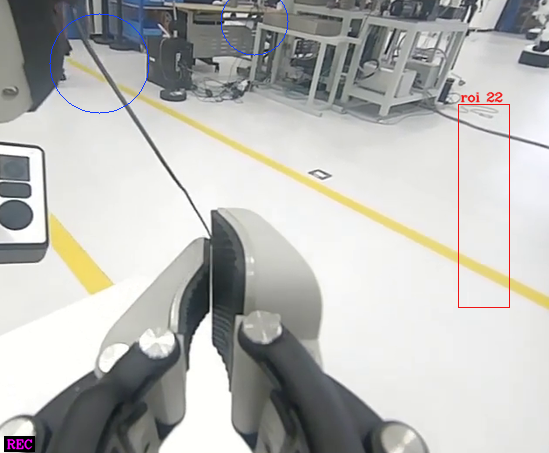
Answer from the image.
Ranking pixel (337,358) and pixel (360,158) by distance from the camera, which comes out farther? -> pixel (360,158)
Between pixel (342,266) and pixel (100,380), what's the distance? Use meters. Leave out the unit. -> 1.81
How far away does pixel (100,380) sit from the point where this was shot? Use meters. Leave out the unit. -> 0.07
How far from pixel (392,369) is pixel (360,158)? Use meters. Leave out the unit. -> 1.91
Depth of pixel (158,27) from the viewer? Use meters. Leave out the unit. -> 4.26
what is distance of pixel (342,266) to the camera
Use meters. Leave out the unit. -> 1.85
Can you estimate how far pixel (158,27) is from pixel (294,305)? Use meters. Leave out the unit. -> 4.93
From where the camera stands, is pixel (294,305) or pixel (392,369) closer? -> pixel (294,305)
